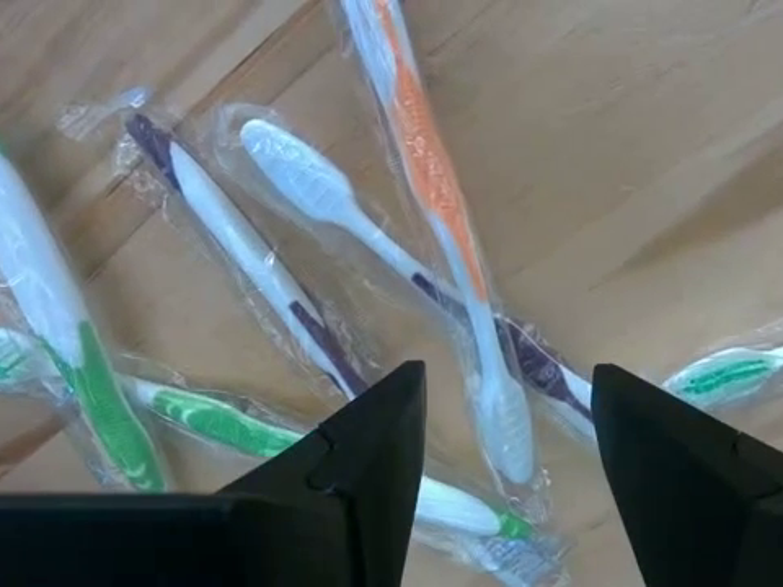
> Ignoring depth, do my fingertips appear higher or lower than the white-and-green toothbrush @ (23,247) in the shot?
Lower
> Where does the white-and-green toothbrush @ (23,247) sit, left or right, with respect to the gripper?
left
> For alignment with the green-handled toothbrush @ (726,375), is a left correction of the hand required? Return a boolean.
False
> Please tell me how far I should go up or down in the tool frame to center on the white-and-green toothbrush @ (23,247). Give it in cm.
2.3 up
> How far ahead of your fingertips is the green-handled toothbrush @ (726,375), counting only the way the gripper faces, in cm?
4.2
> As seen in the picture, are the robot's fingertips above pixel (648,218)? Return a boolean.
False
